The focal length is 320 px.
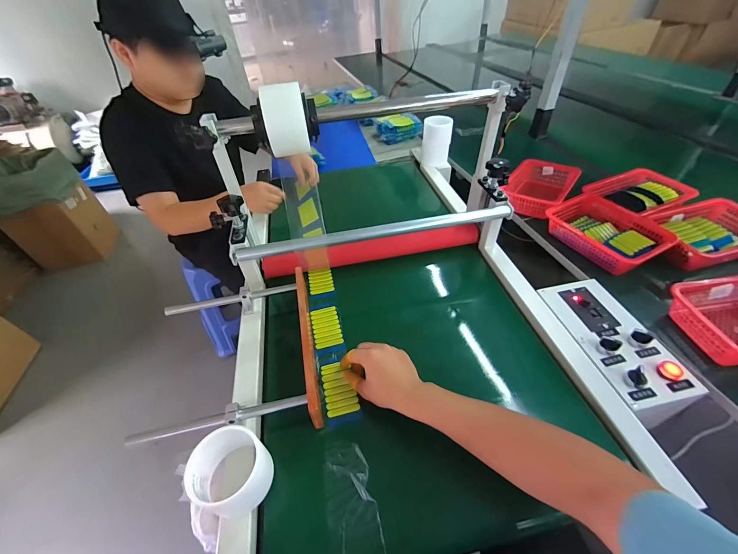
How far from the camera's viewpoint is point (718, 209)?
2.510 ft

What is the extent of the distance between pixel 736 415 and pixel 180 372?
2.551 metres

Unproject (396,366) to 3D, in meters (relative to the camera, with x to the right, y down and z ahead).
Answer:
(0.040, 0.132, 0.466)

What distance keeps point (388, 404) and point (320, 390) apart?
0.130 m

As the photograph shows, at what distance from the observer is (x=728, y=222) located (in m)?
0.769

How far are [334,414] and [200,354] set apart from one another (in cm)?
226.8

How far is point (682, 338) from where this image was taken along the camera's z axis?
578 mm

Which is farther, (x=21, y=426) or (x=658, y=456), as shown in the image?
(x=21, y=426)

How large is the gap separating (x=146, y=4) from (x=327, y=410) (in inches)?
35.95

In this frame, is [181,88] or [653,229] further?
[181,88]

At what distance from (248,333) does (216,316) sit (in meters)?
0.869

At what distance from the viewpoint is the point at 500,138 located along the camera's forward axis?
979 mm

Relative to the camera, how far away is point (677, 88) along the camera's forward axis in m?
1.647

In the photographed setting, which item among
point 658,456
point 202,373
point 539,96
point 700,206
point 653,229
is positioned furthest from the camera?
point 202,373

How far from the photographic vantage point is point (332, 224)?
130.2 cm

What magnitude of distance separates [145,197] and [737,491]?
2.232 m

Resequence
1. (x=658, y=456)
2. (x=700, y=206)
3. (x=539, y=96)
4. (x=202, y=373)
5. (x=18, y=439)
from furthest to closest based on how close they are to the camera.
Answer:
1. (x=202, y=373)
2. (x=18, y=439)
3. (x=539, y=96)
4. (x=700, y=206)
5. (x=658, y=456)

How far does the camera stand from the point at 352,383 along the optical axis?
1.648 feet

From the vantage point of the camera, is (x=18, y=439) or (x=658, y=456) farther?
(x=18, y=439)

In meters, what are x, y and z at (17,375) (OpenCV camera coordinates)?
(-1.597, 0.448, 1.438)

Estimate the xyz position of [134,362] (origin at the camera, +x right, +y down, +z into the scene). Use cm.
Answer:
(-151.3, 54.9, 204.0)

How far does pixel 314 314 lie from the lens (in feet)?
2.092

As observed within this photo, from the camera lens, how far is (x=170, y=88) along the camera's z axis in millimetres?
805
